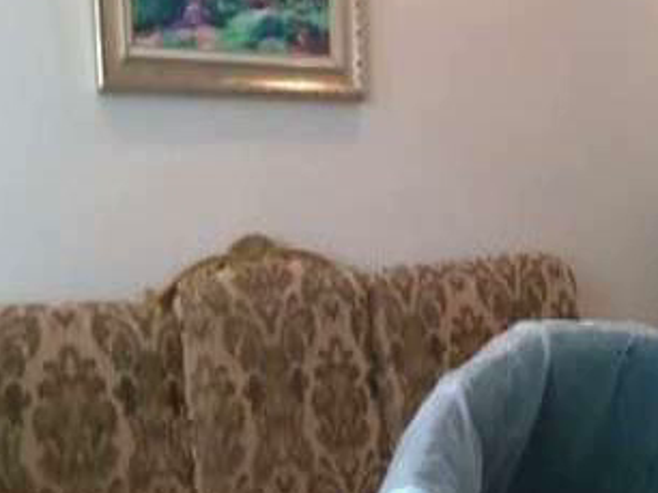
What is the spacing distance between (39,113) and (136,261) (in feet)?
1.24

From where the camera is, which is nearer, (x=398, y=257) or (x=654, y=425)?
(x=654, y=425)

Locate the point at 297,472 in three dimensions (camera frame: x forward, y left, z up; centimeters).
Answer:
(179.3, 8.1, -43.9)

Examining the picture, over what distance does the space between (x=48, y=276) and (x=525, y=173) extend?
1.63 m

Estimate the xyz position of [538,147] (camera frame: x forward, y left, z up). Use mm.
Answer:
(2601, -787, 279)

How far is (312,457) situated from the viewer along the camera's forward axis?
71.54 inches

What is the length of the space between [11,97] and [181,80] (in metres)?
0.44

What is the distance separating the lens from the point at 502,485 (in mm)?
278

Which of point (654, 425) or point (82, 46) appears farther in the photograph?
point (82, 46)

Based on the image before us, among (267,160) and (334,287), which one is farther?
(267,160)

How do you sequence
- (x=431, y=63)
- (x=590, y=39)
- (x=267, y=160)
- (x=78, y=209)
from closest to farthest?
(x=78, y=209)
(x=267, y=160)
(x=431, y=63)
(x=590, y=39)

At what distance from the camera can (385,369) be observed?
1.97m

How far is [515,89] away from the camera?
8.424 feet

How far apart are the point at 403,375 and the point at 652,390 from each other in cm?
170.1

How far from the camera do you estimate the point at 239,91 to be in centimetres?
214.2

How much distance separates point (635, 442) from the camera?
0.29 meters

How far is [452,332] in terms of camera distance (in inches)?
80.33

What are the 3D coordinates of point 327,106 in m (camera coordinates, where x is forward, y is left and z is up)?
(2.269, 0.001, 0.332)

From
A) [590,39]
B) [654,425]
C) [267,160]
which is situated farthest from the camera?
[590,39]

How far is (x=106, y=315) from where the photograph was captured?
1.72 meters

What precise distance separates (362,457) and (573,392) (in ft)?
5.36

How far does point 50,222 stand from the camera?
6.301ft

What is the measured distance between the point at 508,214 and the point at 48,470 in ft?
5.45
